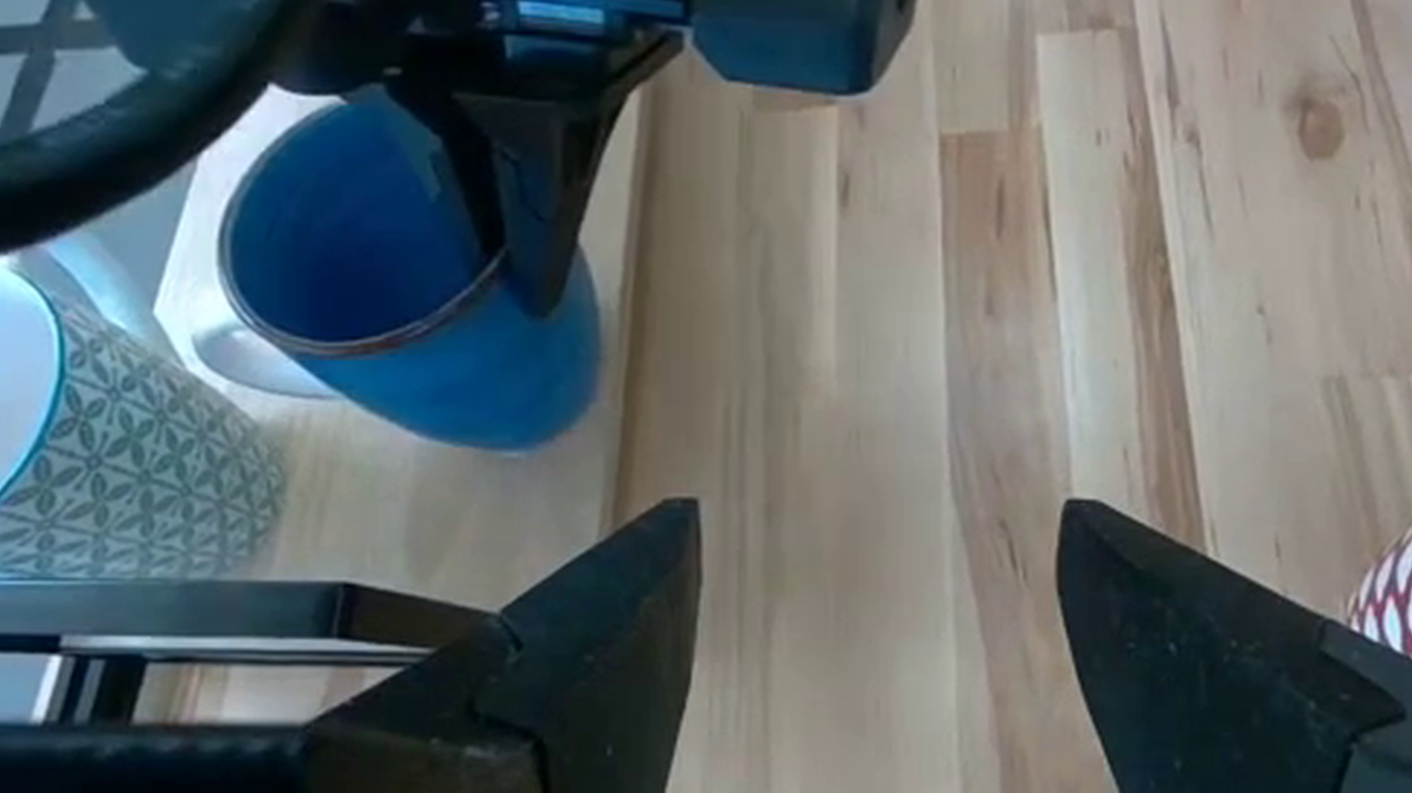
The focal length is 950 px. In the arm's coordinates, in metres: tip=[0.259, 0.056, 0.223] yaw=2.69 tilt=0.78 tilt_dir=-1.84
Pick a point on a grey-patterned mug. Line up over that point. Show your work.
Grey-patterned mug: at (18, 431)
Where the gripper would land: (965, 709)
Gap right in the image ≈ -0.247 m
Gap up in the image ≈ 0.064 m
Image right, in the arm's axes = (cos(yaw), sin(yaw)) = (cos(2.69), sin(2.69)) = (-0.900, 0.436)
Image up, in the arm's axes = (-sin(yaw), cos(yaw)) = (-0.436, -0.900)
Move = gap right * image right + gap up * image up = -0.247 * (-0.900, 0.436) + 0.064 * (-0.436, -0.900) = (0.194, -0.165) m
Goal = tip + move = (0.259, 0.056) + (0.194, -0.165) = (0.453, -0.109) m
Length of the move = sqrt(0.194^2 + (-0.165)^2) = 0.255 m
Lined up before moving (within 0.02 m)? 0.255 >= 0.02, so no
